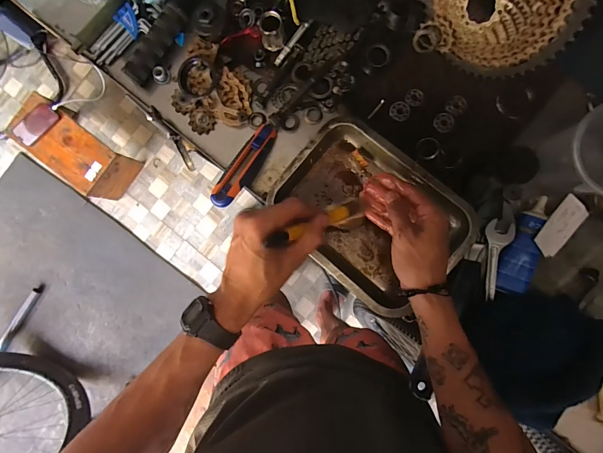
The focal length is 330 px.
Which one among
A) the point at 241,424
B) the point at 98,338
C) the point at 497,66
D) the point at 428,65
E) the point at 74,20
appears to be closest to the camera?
the point at 241,424

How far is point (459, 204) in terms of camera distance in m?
0.44

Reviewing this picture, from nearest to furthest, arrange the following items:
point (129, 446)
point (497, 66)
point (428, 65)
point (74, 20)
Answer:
point (129, 446)
point (497, 66)
point (428, 65)
point (74, 20)

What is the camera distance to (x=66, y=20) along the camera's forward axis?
1.813 feet

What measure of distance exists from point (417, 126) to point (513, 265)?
242 mm

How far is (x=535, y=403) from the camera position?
44.4 cm

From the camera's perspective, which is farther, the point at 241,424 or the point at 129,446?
the point at 241,424

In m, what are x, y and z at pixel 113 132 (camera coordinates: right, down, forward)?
(-0.854, -0.424, 1.510)

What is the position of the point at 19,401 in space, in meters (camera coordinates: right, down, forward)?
(-1.190, 0.738, 1.407)

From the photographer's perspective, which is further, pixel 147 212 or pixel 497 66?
pixel 147 212

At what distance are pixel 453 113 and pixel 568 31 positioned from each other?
0.15 metres

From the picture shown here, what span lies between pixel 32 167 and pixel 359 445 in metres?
1.78

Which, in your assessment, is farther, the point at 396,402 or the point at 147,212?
the point at 147,212

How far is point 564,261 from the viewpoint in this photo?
484 millimetres

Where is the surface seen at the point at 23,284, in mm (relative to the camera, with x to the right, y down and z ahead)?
(-1239, 260, 1485)

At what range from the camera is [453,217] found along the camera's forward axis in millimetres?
464

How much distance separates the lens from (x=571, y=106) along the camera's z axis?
18.62 inches

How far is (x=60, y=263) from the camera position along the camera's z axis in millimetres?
1498

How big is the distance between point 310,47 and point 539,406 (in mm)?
599

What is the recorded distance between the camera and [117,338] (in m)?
1.45

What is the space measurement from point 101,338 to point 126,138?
88.1 cm

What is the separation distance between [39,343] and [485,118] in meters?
1.86

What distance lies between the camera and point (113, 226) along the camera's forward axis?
4.865ft
